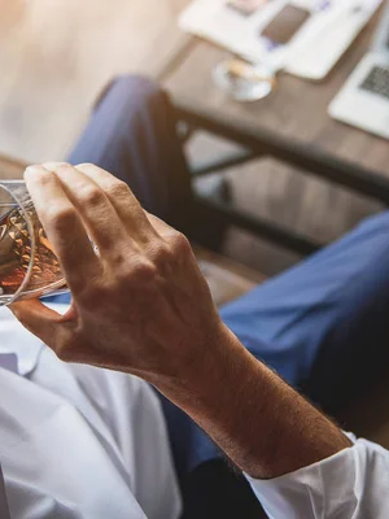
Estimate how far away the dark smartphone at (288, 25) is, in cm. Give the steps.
Opposite edges: (304, 7), (272, 45)
True size across the line of sight ≈ 10.9 cm
Apparent size = √((304 − 272)² + (45 − 7)²) = 50 px
Focal length ≈ 690 px
Distance from the camera = focal length × true size ÷ apparent size = 690 × 10.9 ÷ 50 = 150.4 cm
